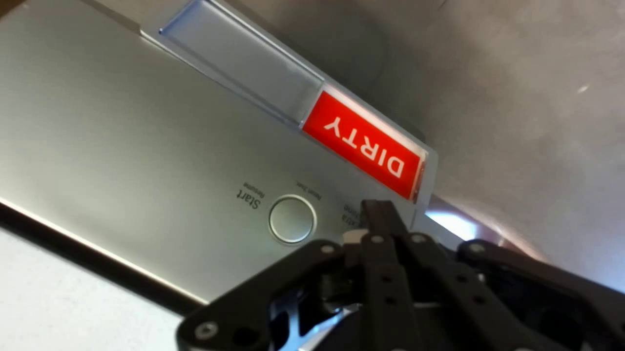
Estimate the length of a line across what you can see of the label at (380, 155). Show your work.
Actual span ~ 7.7 cm
Opposite edges: (312, 109), (418, 181)
Apparent span = sqrt((418 - 312)**2 + (181 - 109)**2) = 128 px
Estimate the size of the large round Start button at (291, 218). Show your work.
Actual span ~ 2.1 cm
Opposite edges: (275, 235), (307, 203)
Apparent span = sqrt((307 - 275)**2 + (235 - 203)**2) = 45 px
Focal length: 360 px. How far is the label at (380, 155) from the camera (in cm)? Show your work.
Depth = focal length * actual span / apparent span = 360 * 7.7 / 128 = 21.7 cm
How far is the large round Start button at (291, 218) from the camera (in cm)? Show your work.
Depth = focal length * actual span / apparent span = 360 * 2.1 / 45 = 16.8 cm
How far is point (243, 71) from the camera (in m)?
0.188
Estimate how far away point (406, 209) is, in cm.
19.5
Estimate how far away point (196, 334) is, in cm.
8.3
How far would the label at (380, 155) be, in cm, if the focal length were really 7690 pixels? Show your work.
Depth = focal length * actual span / apparent span = 7690 * 7.7 / 128 = 462.6 cm
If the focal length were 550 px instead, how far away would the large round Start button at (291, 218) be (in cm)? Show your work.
Depth = focal length * actual span / apparent span = 550 * 2.1 / 45 = 25.7 cm
